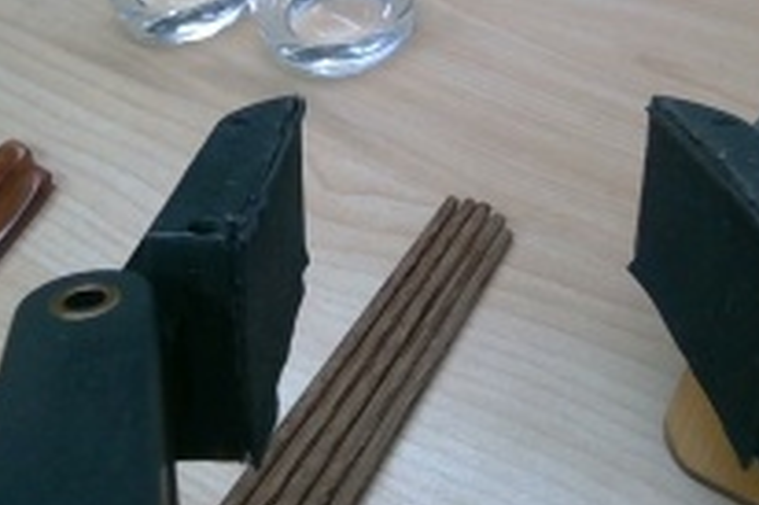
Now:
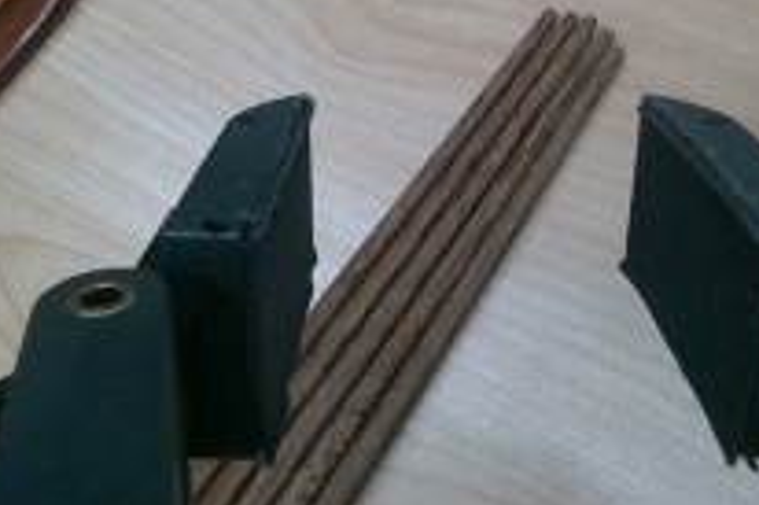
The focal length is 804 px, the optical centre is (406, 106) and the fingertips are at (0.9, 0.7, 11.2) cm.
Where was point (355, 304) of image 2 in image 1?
[278, 469]
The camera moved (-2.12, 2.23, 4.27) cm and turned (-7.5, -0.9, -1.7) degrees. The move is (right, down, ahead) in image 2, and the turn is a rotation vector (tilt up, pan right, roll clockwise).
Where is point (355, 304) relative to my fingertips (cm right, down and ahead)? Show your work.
Same point in image 1: (278, 469)
Lens distortion: small
Without the rotation = (278, 469) rotated by (7.5, 0.9, 1.7) degrees = (288, 345)
Shift in x = 288 - 355 = -67 px
Pixels from centre = 288 - 406 = -118 px
Depth = (focal length · move right - pixels from centre · move ahead) / shift = (804 · (-2.12) - (-118) · 4.27) / (-67) = (-1704.48 - (-503.86)) / (-67) = -1200.62 / (-67) = 17.9 cm
Right of the camera = (x - centre x) · depth / focal length = (355 - 406) · 17.9 / 804 = -1.1 cm
Down from the camera = (y - centre y) · depth / focal length = (304 - 106) · 17.9 / 804 = 4.4 cm
Offset = (right, down, depth) - fingertips = (-1.1, 4.4, 17.9) - (0.9, 0.7, 11.2) = (-2.0, 3.7, 6.7) cm
Between the fingers? no
